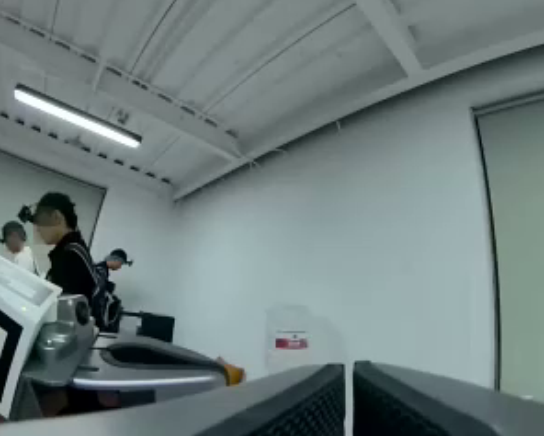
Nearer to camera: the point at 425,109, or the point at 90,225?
point at 425,109
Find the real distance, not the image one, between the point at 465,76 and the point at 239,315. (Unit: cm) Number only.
247
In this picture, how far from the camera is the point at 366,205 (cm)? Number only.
165
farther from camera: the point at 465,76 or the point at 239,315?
point at 239,315
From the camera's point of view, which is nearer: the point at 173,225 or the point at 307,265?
point at 307,265
